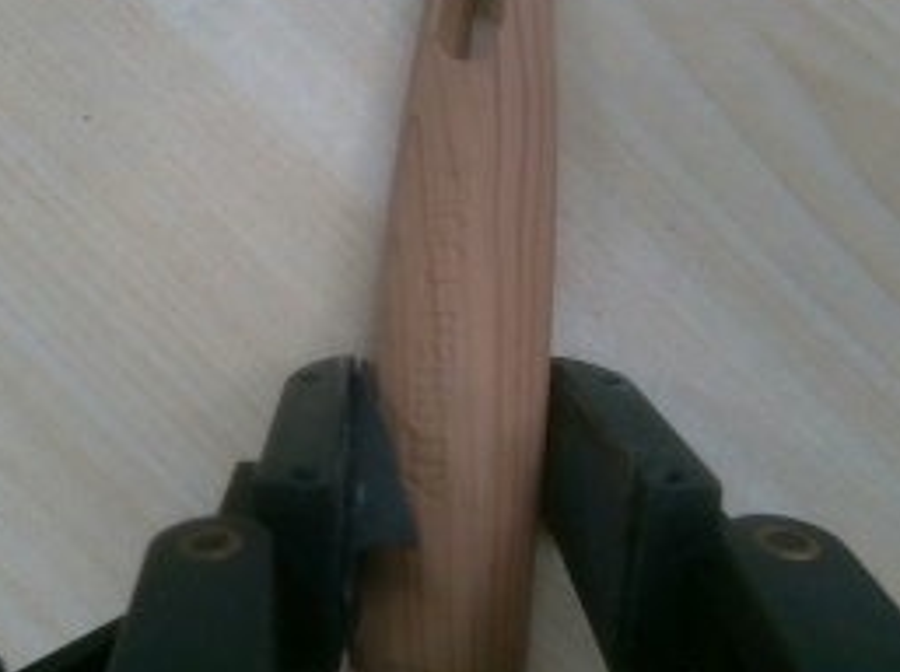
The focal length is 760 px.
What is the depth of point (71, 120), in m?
0.12
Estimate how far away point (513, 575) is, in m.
0.08
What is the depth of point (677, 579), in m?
0.07
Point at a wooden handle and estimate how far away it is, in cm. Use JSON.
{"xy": [467, 278], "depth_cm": 8.4}
